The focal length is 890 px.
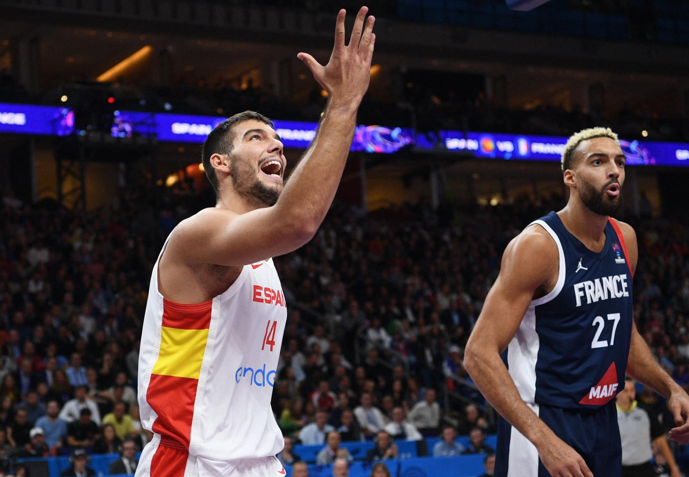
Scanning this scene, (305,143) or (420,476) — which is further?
(305,143)

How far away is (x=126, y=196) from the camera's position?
2224 cm

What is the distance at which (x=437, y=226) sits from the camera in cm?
2537

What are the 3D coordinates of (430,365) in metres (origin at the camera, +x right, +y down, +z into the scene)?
(1.60, 2.37, 16.60)

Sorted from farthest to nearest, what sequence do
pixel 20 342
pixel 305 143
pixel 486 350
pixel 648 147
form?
pixel 648 147 > pixel 305 143 > pixel 20 342 > pixel 486 350

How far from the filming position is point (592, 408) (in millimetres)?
4219

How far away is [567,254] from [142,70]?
26477mm

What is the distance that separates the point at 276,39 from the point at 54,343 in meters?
16.3

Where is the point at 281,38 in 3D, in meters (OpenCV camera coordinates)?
(-1.94, -6.20, 27.49)

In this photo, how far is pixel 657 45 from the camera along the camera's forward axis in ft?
105

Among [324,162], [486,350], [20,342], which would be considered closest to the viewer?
[324,162]

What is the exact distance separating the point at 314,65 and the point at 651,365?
8.85ft

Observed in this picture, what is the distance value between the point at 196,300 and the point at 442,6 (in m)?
27.5

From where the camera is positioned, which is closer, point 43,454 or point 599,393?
point 599,393

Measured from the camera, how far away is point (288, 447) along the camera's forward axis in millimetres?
11170

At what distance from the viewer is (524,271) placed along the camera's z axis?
4.19 m

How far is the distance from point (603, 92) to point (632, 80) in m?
1.41

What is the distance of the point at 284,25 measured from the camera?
26.6m

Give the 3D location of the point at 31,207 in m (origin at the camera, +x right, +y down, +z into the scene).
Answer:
(-7.23, -0.71, 20.53)

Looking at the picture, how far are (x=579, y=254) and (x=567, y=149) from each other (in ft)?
1.97

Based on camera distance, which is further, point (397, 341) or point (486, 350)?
point (397, 341)

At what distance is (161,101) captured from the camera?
2411cm

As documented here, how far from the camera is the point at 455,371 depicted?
55.5ft
